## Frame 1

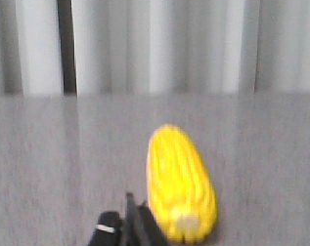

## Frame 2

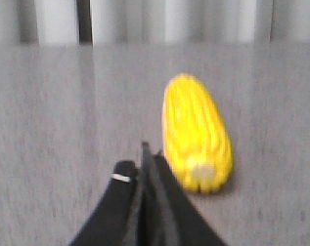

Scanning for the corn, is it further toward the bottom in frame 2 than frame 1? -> no
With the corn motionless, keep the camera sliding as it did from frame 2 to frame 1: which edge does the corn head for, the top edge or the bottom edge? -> the bottom edge
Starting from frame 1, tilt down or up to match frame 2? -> down
